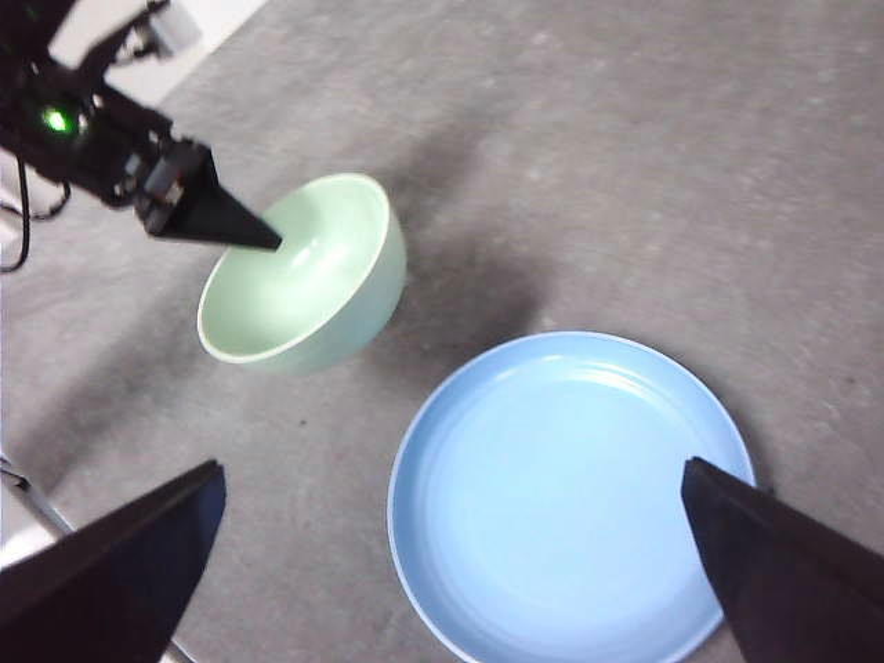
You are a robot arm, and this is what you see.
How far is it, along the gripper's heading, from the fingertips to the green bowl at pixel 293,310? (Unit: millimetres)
284 millimetres.
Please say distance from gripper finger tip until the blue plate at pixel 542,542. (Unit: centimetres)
25.1 centimetres.
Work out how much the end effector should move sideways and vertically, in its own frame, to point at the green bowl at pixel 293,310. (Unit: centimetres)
10.5 centimetres left, 6.4 centimetres down.
